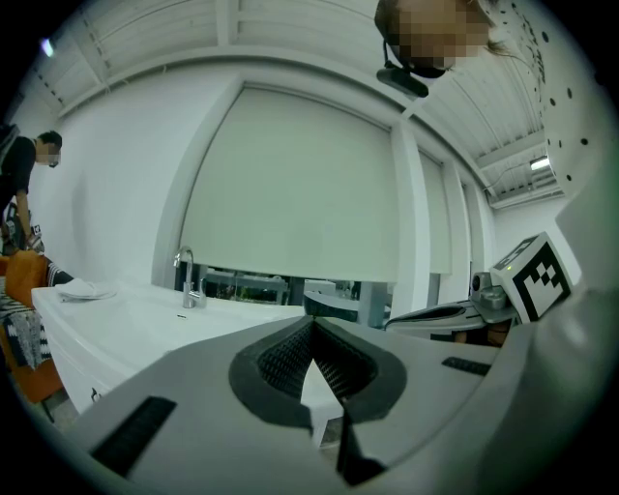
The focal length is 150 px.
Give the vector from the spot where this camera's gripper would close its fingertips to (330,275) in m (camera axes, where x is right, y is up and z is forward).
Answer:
(0.125, -0.134, 0.792)

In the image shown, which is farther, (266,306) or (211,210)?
(211,210)

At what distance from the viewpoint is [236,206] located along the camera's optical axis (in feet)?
2.605

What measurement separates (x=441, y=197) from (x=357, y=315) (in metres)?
1.750

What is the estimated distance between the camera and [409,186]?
3.368 feet

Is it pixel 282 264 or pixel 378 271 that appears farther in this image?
pixel 378 271

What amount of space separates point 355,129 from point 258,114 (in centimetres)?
84.7

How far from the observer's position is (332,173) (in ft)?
3.198

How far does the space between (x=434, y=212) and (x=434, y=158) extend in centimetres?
88.5

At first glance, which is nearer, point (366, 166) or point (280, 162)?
point (280, 162)

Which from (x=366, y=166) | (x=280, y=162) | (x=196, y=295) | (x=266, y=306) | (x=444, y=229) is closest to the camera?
(x=196, y=295)

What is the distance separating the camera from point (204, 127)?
65.7 centimetres

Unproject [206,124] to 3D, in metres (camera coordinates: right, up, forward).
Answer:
(-0.666, 0.789, 0.663)

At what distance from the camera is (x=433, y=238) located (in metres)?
1.228

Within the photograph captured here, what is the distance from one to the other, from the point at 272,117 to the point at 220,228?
3.083 feet

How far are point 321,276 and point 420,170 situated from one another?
131.3cm

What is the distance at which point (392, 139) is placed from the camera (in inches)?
47.43

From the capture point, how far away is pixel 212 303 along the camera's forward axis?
55.0 cm

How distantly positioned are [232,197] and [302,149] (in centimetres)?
59.1

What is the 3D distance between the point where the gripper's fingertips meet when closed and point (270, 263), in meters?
0.744

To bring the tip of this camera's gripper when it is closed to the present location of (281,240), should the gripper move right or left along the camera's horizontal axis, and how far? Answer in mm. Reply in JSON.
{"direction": "left", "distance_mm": 168}

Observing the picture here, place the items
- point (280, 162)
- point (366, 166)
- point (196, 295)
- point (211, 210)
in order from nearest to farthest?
point (196, 295) → point (211, 210) → point (280, 162) → point (366, 166)

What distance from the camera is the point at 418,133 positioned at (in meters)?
1.207

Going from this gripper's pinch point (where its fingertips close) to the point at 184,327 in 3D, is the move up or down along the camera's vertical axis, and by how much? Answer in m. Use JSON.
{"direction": "down", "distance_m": 0.264}

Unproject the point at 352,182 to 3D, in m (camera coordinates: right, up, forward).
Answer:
(0.323, 0.472, 1.013)

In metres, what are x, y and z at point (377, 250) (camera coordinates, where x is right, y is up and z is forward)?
(0.505, -0.041, 1.016)

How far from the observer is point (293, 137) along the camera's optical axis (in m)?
0.926
